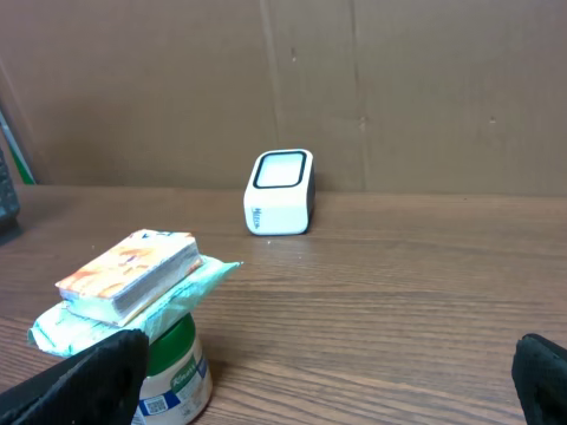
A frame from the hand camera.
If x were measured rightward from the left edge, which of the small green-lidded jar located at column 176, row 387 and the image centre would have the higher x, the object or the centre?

the centre

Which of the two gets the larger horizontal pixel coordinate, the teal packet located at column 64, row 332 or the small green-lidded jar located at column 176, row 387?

the small green-lidded jar

